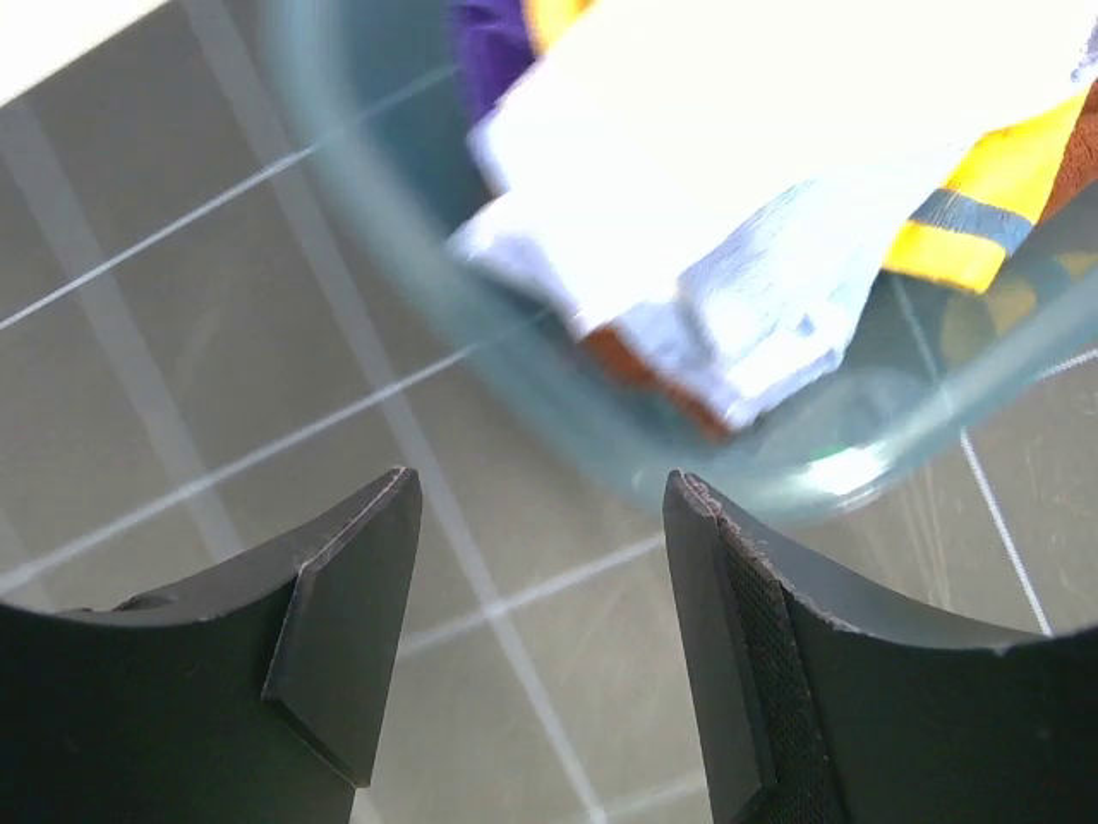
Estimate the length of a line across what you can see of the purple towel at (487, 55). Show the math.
Physical size ≈ 2.7 cm
Opposite edges: (458, 62), (530, 46)
Apparent size = √((530 - 458)² + (62 - 46)²) = 74 px
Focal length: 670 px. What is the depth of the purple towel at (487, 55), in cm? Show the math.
Depth = focal length · physical size / apparent size = 670 · 2.7 / 74 = 24.4 cm
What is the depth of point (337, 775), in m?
0.096
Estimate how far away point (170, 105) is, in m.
0.288
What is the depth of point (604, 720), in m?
0.297
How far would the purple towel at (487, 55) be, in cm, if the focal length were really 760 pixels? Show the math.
Depth = focal length · physical size / apparent size = 760 · 2.7 / 74 = 27.7 cm
